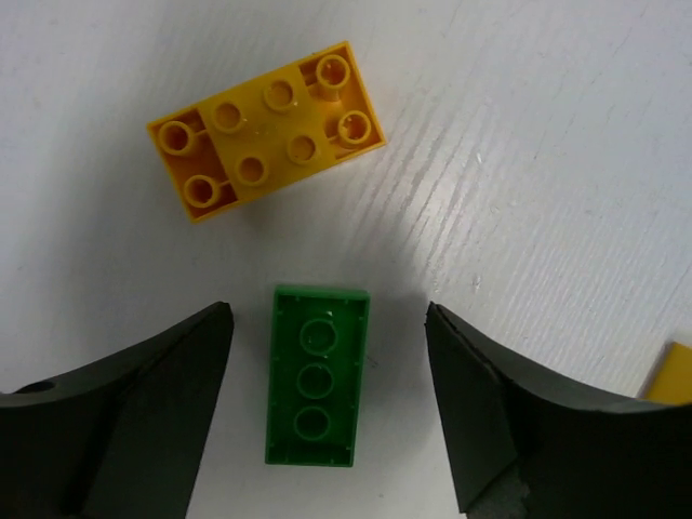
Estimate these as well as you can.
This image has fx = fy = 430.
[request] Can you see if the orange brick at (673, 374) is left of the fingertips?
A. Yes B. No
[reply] B.
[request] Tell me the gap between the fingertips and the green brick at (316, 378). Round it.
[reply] 2cm.
